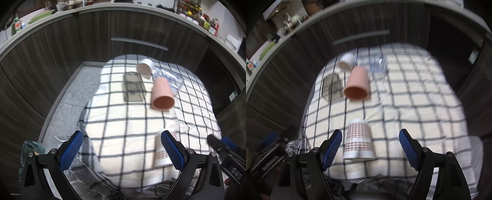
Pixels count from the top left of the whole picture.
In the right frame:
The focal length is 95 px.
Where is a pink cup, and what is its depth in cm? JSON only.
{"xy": [357, 84], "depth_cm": 25.1}
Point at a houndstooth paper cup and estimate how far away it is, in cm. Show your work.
Location: (359, 139)
Edge pixels: (345, 138), (373, 142)
Apparent span = sqrt((373 - 345)**2 + (142 - 138)**2) = 28 px
Actual span ~ 6.1 cm
Depth = focal length * actual span / apparent span = 95 * 6.1 / 28 = 20.7 cm
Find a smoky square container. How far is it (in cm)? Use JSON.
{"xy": [332, 86], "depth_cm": 33.3}
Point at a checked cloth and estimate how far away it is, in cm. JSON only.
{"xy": [415, 108], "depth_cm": 26.0}
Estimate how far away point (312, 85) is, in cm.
102.7
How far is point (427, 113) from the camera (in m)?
0.243
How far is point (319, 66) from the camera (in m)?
1.062
